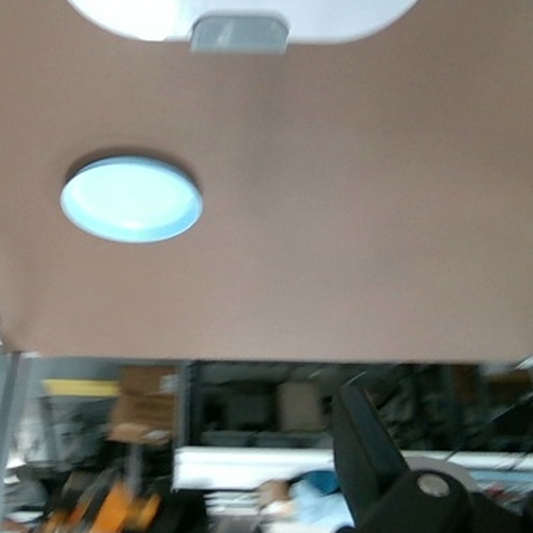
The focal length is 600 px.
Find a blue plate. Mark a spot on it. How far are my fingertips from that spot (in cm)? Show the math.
Where the fingertips would meet: pixel (156, 400), depth ≈ 16.4 cm
Blue plate: pixel (131, 198), depth ≈ 82.3 cm
Forward = object depth − fingertip depth = 82.3 − 16.4 = 65.9 cm
Right of the fingertips ≈ -7.8 cm
Down from the fingertips ≈ -3.7 cm
Total distance = √(forward² + right² + down²) = √(65.9² + (-7.8)² + (-3.7)²) = 66.5 cm
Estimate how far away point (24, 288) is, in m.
1.069
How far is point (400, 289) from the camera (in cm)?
104.9
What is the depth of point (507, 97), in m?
0.663
